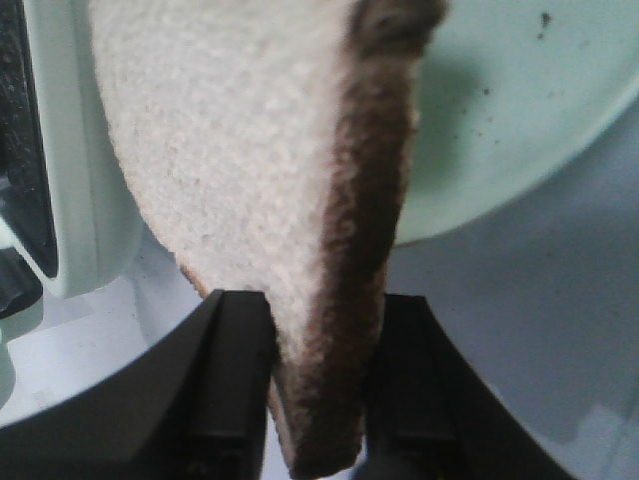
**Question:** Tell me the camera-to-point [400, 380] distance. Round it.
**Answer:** about 0.08 m

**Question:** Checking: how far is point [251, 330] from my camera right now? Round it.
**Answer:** about 0.10 m

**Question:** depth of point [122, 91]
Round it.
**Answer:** about 0.15 m

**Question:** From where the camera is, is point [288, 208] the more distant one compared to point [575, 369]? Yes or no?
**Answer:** no

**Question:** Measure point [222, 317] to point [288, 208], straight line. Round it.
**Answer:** about 0.03 m

